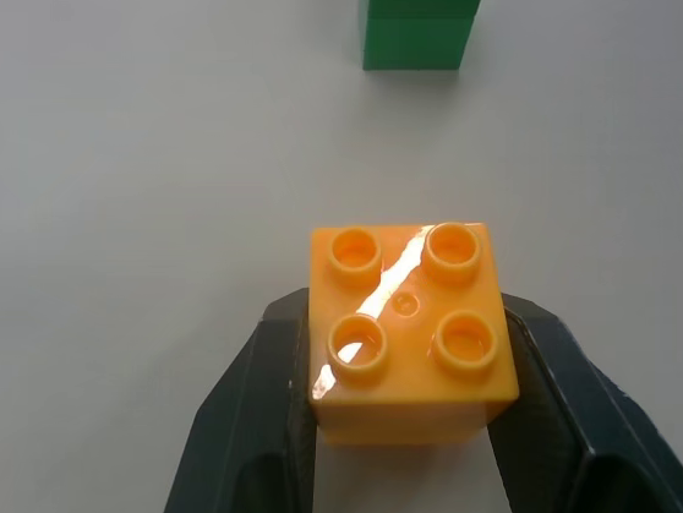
Does pixel [333, 267] fall at a range of less than 2.2 inches from the camera? Write 1 for yes and 0 for no.
0
What's the range from the camera to pixel [410, 113]? Use inches. Round it.
I'd estimate 6 inches.
When you look at this photo, can you tell me which of the two, pixel [312, 378] or pixel [400, 22], is positioned farther away from the camera that took it?
Pixel [400, 22] is further.
Let me know the depth of pixel [503, 329]. Use inches. Round it.
3 inches from the camera.
Could you estimate how much farther pixel [202, 322] is from the camera than pixel [583, 372]? Use inches. Round it.
Around 2 inches, I think.
